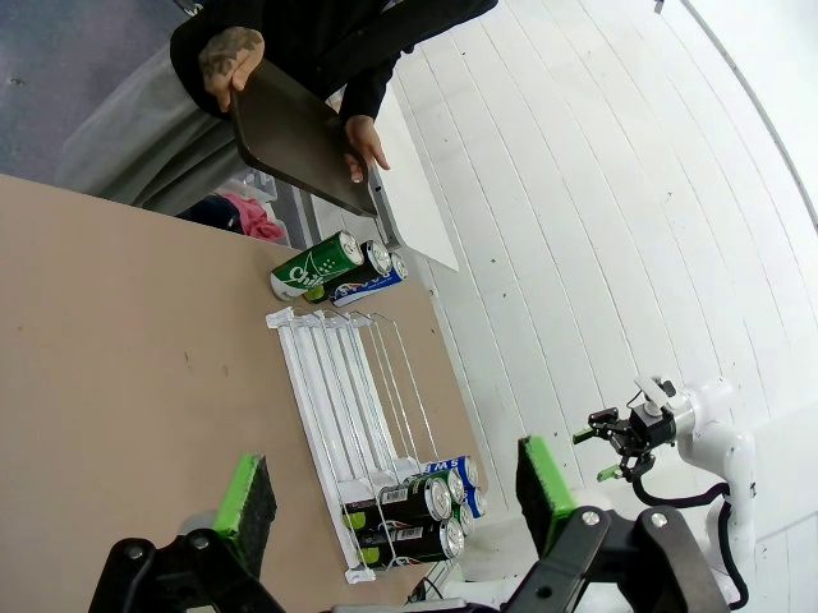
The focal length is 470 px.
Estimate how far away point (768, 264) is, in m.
1.67
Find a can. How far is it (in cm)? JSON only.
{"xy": [334, 256], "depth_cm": 58.3}
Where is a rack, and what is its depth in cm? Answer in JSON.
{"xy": [348, 360], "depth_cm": 73.2}
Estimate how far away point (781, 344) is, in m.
1.62
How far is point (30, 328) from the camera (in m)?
0.29
